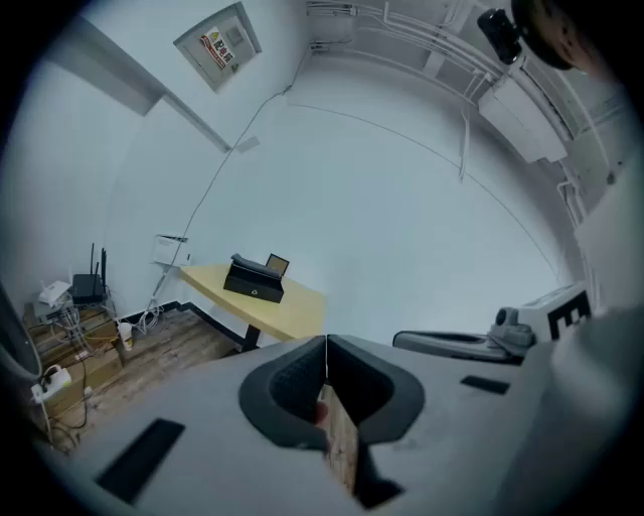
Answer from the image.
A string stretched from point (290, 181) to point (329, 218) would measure 40 cm.
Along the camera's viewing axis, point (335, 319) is 104 cm out.
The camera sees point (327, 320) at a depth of 104 cm.
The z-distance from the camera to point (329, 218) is 102 cm.
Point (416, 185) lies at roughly 97 cm from the camera.
